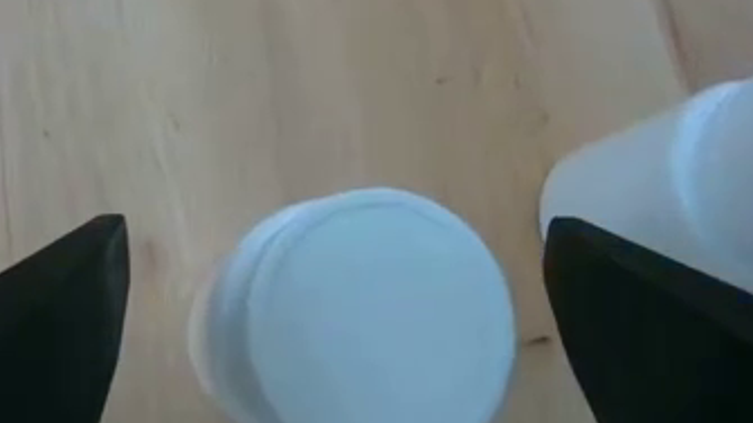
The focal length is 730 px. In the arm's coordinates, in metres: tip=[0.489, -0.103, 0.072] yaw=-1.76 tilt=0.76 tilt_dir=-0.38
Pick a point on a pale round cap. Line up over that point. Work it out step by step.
Pale round cap: pixel (383, 316)
Where the gripper would land: (343, 249)
Gap right in the image ≈ 0.000 m
Gap up in the image ≈ -0.012 m
Image right, in the arm's axes = (cos(yaw), sin(yaw)) = (cos(-1.76), sin(-1.76)) = (-0.188, -0.982)
Image up, in the arm's axes = (-sin(yaw), cos(yaw)) = (0.982, -0.188)
Move = gap right * image right + gap up * image up = 0.000 * (-0.188, -0.982) + (-0.012) * (0.982, -0.188) = (-0.012, 0.002) m
Target = tip + move = (0.489, -0.103) + (-0.012, 0.002) = (0.477, -0.101) m
Distance to move = sqrt((-0.012)^2 + 0.002^2) = 0.012 m
Lined up before moving (within 0.02 m)? 0.012 < 0.02, so yes
